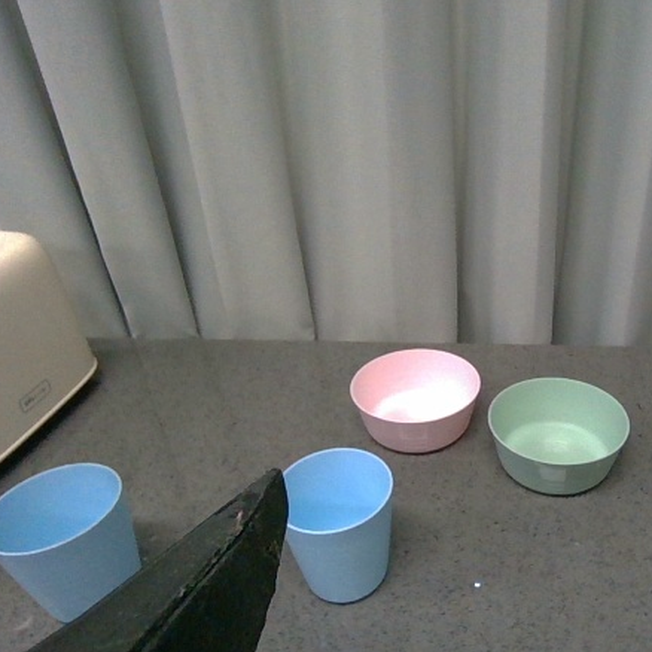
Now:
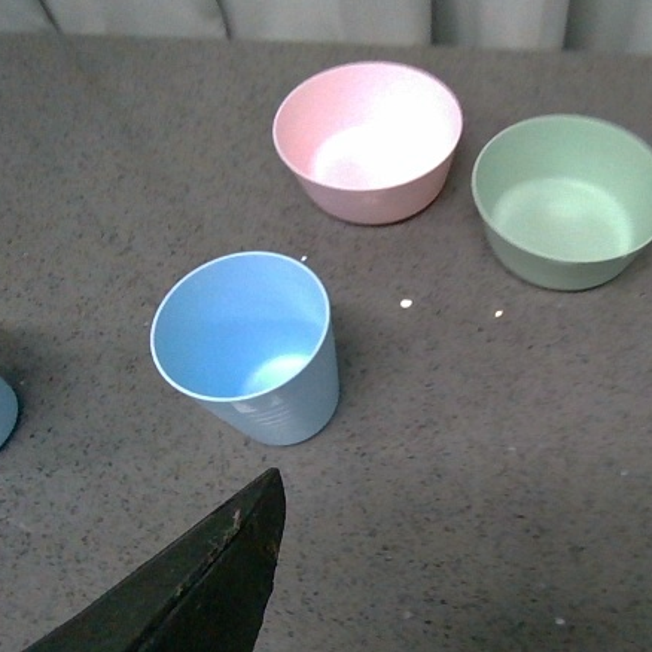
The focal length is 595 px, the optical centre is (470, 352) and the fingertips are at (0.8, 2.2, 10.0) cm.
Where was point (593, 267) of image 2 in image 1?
[578, 471]
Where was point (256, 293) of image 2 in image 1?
[337, 481]
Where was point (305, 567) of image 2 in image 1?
out of view
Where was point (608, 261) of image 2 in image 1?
[586, 464]
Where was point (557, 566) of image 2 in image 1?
out of view
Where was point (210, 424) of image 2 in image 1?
[286, 589]
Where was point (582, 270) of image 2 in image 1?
[570, 475]
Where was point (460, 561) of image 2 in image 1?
out of view
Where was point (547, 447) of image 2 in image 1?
[550, 606]
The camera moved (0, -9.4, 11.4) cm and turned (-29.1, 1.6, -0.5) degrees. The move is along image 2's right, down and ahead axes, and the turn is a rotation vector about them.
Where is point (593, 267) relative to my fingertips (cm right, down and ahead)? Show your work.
In image 1: (578, 471)
Lens distortion: small
Corrected for the turn = (578, 471) rotated by (29.1, -1.6, 0.5) degrees = (564, 162)
Disparity in y = 162 − 267 = -105 px
Pixels from centre = 162 − 352 = -190 px
Depth = (focal length × move down − pixels from centre × move ahead) ÷ disparity = (595 × (-9.4) − (-190) × 11.4) ÷ (-105) = (-5593 − (-2166)) ÷ (-105) = -3427 ÷ (-105) = 32.6 cm
Right of the camera = (x − centre x) × depth ÷ focal length = (593 − 470) × 32.6 ÷ 595 = 6.7 cm
Down from the camera = (y − centre y) × depth ÷ focal length = (267 − 352) × 32.6 ÷ 595 = -4.7 cm
From the fingertips = (right, down, depth) − fingertips = (6.7, -4.7, 32.6) − (0.8, 2.2, 10.0) = (5.9, -6.9, 22.6) cm
Would closing now pinch that exact spot? no
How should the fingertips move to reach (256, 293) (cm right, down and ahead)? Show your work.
In image 1: (337, 481)
Lens distortion: small
Corrected for the turn = (337, 481) rotated by (29.1, -1.6, 0.5) degrees = (316, 170)
Disparity in y = 170 − 293 = -123 px
Pixels from centre = 170 − 352 = -182 px
Depth = (focal length × move down − pixels from centre × move ahead) ÷ disparity = (595 × (-9.4) − (-182) × 11.4) ÷ (-123) = (-5593 − (-2074.8)) ÷ (-123) = -3518.2 ÷ (-123) = 28.6 cm
Right of the camera = (x − centre x) × depth ÷ focal length = (256 − 470) × 28.6 ÷ 595 = -10.3 cm
Down from the camera = (y − centre y) × depth ÷ focal length = (293 − 352) × 28.6 ÷ 595 = -2.8 cm
From the fingertips = (right, down, depth) − fingertips = (-10.3, -2.8, 28.6) − (0.8, 2.2, 10.0) = (-11.1, -5.0, 18.6) cm
Would closing now pinch that exact spot? no
